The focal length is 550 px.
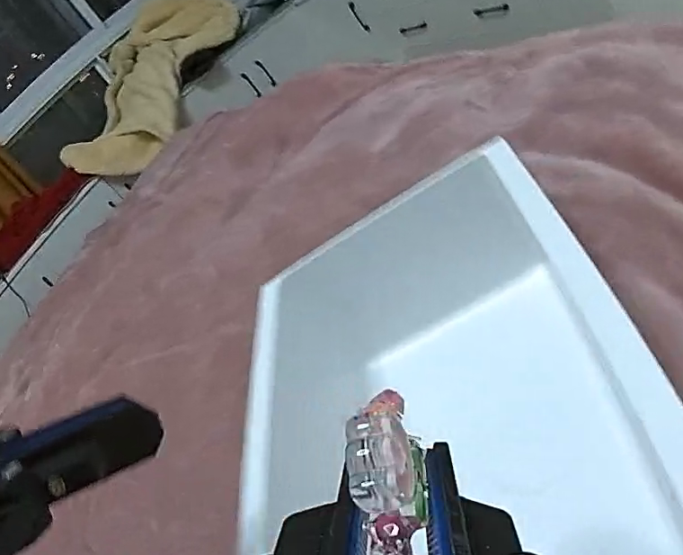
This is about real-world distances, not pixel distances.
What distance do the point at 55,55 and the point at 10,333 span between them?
4.227 feet

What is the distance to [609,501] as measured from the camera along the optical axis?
22.2 cm

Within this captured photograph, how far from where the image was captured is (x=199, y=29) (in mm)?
2017

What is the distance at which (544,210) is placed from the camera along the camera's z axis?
24.3 centimetres

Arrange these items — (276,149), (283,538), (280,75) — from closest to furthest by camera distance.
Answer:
(283,538), (276,149), (280,75)

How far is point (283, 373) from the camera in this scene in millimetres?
301

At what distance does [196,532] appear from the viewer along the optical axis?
383mm

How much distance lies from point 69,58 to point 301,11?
106.6 cm

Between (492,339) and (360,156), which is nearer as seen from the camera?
(492,339)

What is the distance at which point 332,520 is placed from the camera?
3.60 inches

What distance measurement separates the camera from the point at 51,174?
86.00 inches

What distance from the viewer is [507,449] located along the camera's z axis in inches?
11.04

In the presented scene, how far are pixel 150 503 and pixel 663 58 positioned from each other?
60.1 centimetres

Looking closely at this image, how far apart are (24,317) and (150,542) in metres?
1.579

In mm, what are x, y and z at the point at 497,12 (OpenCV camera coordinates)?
(457, -827, 1513)

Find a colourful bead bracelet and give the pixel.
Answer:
(385, 462)

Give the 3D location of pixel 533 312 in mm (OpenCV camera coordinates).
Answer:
(122, 22, 337)

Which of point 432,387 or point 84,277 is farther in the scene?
point 84,277
